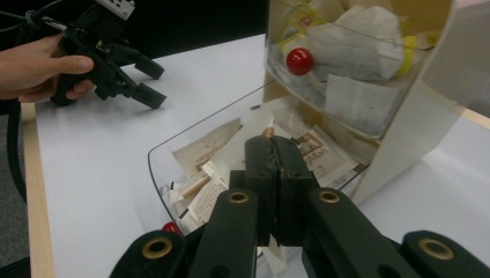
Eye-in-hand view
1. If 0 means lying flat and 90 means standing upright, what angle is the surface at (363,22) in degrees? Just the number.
72
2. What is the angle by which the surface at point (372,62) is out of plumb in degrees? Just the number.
2
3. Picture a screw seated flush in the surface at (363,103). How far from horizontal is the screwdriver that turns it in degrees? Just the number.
4
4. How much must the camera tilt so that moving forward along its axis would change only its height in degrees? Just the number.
47
